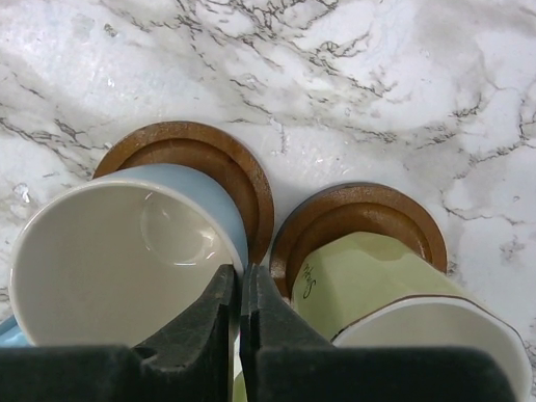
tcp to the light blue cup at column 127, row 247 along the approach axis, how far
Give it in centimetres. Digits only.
4.8

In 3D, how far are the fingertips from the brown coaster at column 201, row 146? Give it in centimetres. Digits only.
10.5

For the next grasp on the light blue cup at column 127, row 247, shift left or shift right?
left

